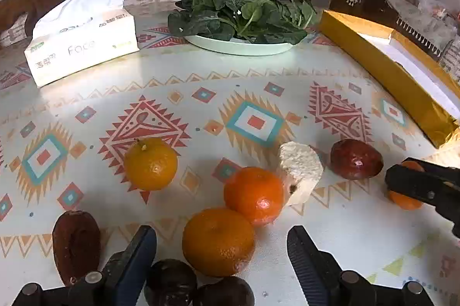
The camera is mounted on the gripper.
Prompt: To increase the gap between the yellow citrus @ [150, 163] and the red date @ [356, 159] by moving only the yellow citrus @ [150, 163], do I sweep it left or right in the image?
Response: left

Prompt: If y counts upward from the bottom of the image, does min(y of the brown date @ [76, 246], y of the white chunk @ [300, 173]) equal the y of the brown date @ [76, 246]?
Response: yes

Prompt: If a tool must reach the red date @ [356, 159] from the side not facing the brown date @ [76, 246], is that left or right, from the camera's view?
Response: right

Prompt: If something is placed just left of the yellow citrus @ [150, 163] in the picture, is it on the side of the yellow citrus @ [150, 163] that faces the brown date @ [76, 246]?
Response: yes

